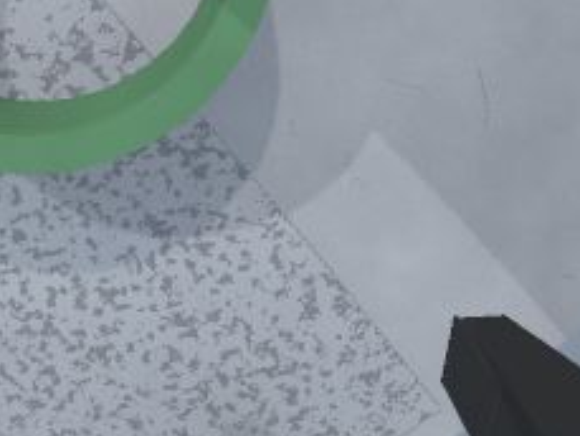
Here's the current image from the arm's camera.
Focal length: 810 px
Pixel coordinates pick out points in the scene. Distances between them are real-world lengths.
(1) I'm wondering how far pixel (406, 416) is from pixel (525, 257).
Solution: ~2.2 in
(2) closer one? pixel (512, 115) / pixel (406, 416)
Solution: pixel (512, 115)
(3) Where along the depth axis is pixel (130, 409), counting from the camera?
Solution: ~8.1 in
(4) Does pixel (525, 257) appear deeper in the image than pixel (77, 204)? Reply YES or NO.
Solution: YES
